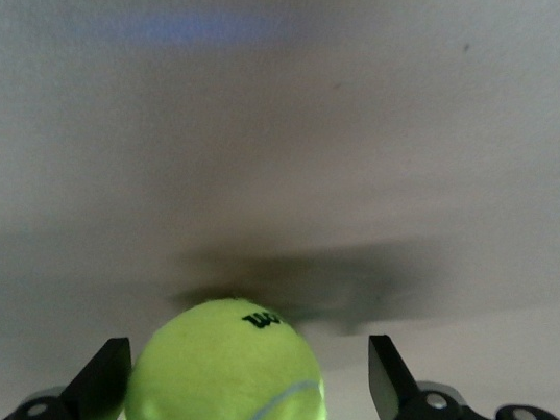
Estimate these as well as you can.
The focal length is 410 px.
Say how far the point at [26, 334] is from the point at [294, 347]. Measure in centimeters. Close to 11.7 cm.
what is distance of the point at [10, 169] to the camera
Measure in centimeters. It's 11.9 cm away.
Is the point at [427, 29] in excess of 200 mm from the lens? no
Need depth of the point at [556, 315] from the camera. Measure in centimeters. 15.6 cm.
